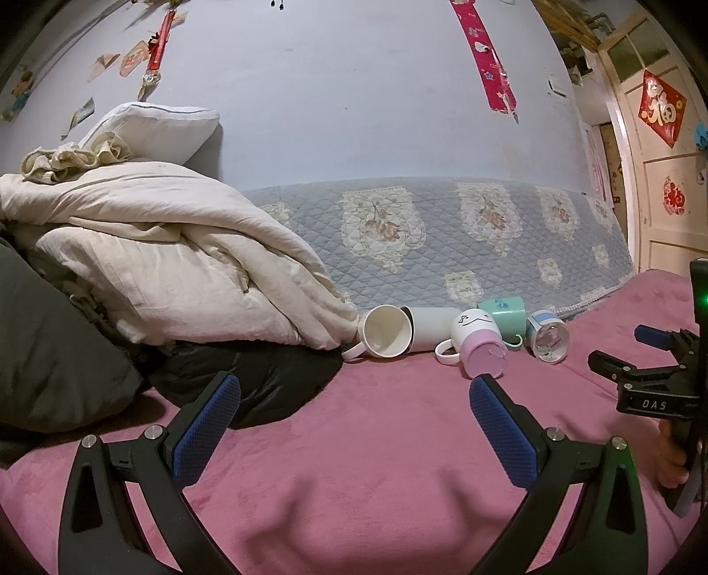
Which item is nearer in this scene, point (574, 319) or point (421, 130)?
point (574, 319)

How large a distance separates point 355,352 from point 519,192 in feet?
2.060

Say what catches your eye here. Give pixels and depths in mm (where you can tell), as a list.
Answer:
- door (663,177)
- dark jacket (247,376): 264 mm

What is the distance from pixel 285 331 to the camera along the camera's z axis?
0.320 meters

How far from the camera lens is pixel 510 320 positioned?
0.425 m

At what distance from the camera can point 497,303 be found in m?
0.452

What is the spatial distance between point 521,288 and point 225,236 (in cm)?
63.8

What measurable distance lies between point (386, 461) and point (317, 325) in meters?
0.205

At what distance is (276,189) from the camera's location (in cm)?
59.0

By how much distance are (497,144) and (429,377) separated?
0.747m

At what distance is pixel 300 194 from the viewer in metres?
0.587

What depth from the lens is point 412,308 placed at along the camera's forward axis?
43.3cm

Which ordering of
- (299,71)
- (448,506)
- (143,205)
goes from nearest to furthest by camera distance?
(448,506) < (143,205) < (299,71)

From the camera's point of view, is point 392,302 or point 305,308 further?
point 392,302

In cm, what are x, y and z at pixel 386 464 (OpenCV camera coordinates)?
(2.9, 14.1, 19.5)

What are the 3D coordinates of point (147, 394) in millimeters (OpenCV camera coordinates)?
(-274, 133, 270)

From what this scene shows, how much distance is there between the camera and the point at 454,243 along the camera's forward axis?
59.4cm

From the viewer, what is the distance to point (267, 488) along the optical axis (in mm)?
168
